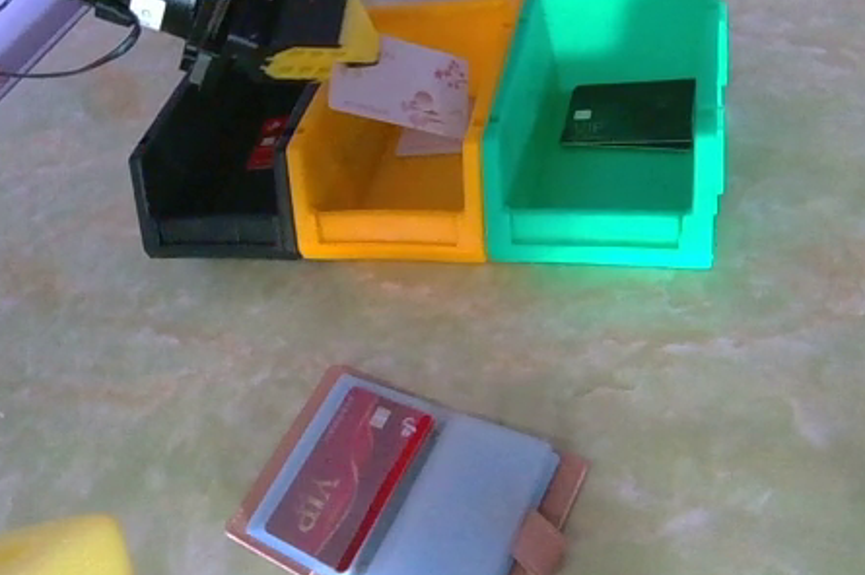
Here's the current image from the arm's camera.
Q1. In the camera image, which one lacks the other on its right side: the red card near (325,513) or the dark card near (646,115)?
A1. the dark card

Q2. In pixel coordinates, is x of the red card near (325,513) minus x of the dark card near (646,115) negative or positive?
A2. negative

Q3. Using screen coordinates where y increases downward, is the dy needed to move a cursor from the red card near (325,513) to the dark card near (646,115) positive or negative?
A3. negative

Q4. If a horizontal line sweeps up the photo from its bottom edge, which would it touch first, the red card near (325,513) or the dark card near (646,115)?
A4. the red card

